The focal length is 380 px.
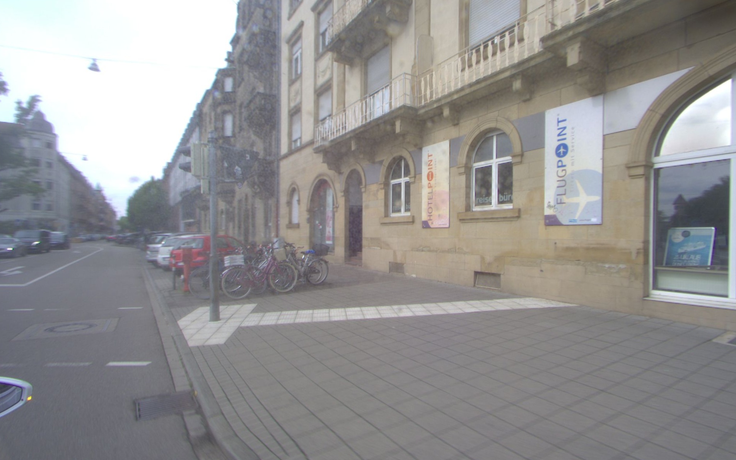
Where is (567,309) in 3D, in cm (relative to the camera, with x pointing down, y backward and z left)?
(136, -676, -357)

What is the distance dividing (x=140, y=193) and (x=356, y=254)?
76917mm

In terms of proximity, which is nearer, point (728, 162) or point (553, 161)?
point (728, 162)

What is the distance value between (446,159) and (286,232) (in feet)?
42.0

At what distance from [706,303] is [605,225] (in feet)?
5.74

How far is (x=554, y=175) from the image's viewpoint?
24.5 ft

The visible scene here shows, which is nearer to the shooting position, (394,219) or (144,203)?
(394,219)

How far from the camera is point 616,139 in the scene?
257 inches

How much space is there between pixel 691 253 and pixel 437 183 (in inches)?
220

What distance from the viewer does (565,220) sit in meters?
7.24

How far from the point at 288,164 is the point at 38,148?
71052 millimetres

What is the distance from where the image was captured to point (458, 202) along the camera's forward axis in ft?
31.7

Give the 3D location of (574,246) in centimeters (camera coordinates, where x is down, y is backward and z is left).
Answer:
(30, -710, -386)

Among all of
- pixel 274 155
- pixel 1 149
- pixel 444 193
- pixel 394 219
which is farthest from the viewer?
pixel 1 149

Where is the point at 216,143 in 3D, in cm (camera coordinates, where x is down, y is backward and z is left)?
(-147, -678, 270)

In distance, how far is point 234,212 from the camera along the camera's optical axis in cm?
3227

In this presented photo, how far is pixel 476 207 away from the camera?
950cm

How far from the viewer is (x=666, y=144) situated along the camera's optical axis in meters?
6.12

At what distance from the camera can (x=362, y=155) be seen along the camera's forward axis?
12.9 metres

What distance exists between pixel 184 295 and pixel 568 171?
908 cm

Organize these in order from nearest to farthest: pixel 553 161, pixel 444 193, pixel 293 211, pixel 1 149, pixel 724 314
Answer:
pixel 724 314 → pixel 553 161 → pixel 444 193 → pixel 293 211 → pixel 1 149

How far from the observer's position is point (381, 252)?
41.6 ft
